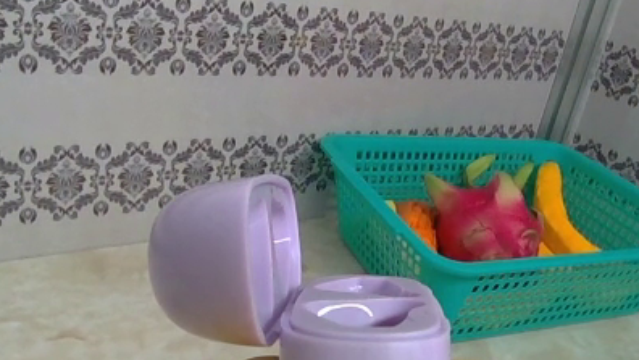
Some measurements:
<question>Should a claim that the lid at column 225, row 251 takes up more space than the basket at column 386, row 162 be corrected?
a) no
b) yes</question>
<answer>b</answer>
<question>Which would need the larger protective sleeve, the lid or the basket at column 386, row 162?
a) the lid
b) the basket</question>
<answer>b</answer>
